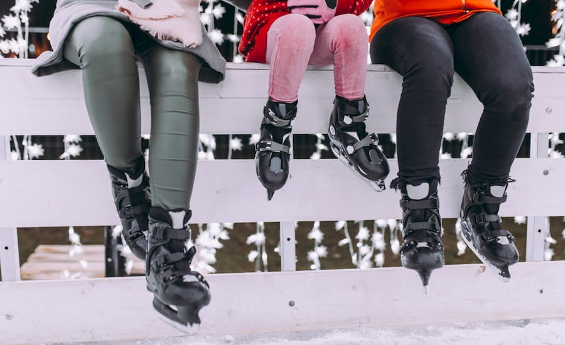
| straight-line distance the olive green legging at pixel (122, 103) to the fence post at pixel (537, 222) | 1.3 m |
| the black jean at pixel (434, 83) depth from viewpoint | 1.4 m |
| lens-to-olive green legging distance | 1.3 m |
| camera range to point (495, 69) | 1.5 m |
